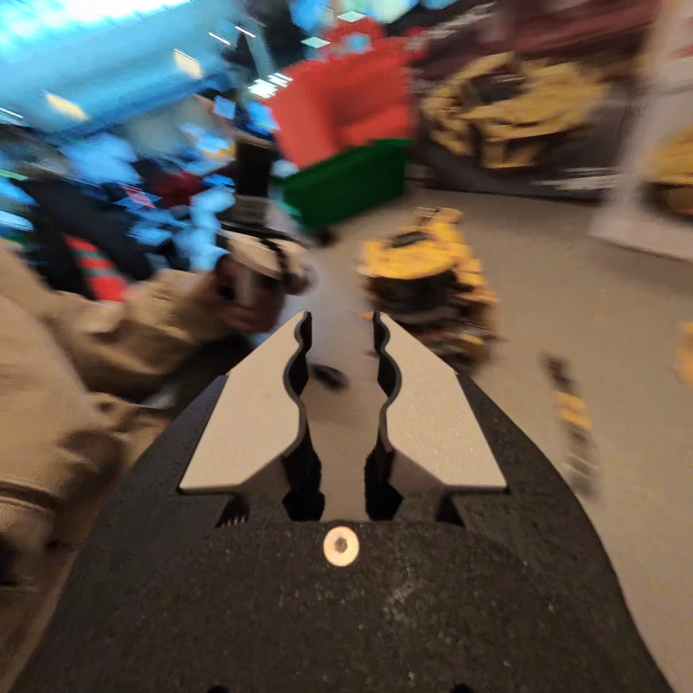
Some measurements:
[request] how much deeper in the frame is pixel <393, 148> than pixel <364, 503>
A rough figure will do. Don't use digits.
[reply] forty centimetres
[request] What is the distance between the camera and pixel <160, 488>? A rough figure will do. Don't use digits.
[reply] six centimetres
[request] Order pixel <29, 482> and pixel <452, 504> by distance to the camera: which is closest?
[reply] pixel <452, 504>
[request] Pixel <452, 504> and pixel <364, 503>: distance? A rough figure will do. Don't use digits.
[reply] sixteen centimetres
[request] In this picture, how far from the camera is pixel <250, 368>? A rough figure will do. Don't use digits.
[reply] ten centimetres
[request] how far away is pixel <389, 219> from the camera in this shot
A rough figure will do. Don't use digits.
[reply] fifty-nine centimetres
